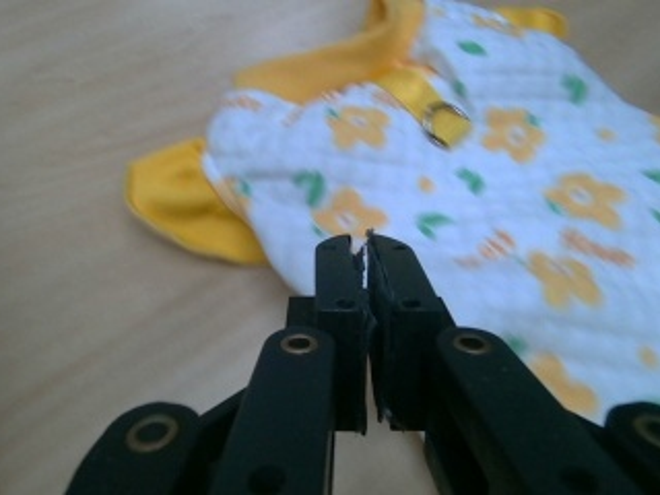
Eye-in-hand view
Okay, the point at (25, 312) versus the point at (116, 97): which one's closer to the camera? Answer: the point at (25, 312)
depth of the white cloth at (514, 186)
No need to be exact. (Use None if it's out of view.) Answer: 190 mm
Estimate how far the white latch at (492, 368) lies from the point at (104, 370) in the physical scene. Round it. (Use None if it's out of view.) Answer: None
